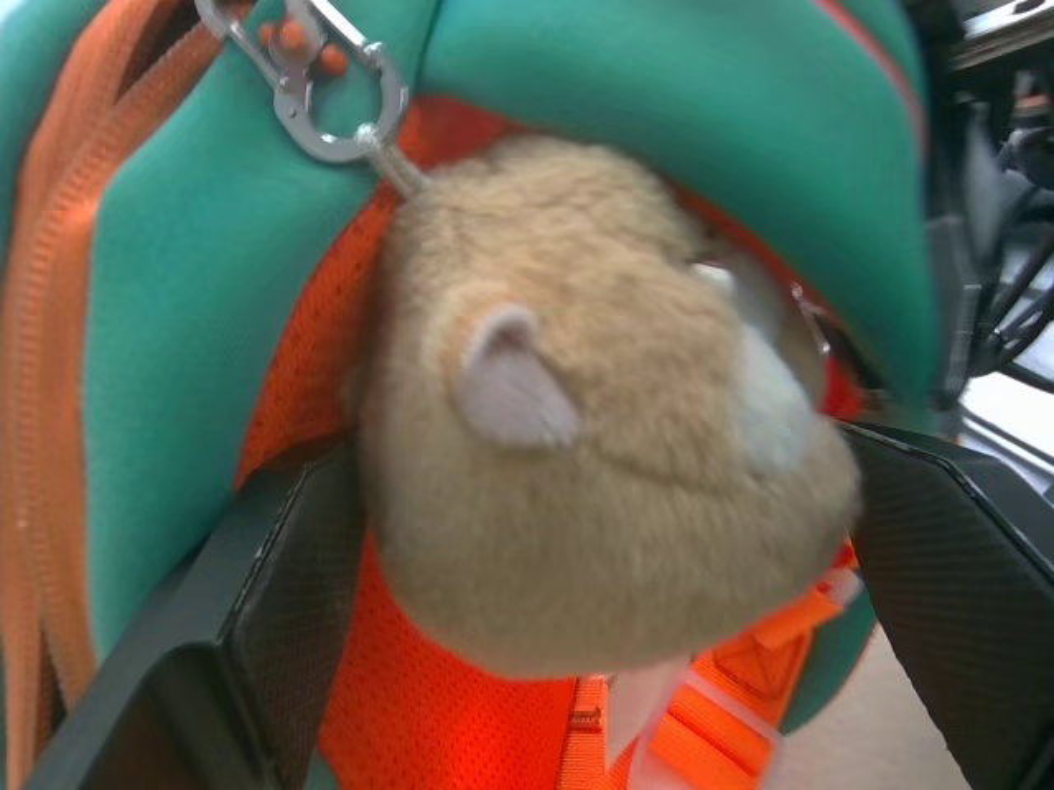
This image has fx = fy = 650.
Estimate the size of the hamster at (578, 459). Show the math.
Real size ≈ 6.5 cm
Edge pixels: (405, 202), (705, 647)
Apparent size = √((705 − 405)² + (647 − 202)²) = 537 px
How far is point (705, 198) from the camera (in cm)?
8.3
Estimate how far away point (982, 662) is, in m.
0.067
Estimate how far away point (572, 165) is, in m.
0.078
